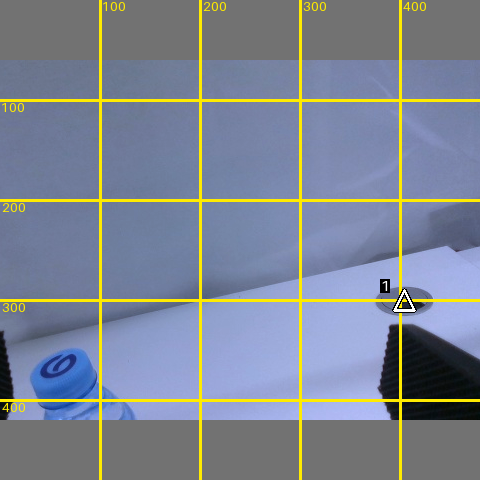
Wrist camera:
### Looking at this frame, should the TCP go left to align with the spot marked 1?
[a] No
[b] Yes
[a]

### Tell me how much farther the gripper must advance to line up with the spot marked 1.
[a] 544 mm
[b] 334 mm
[b]

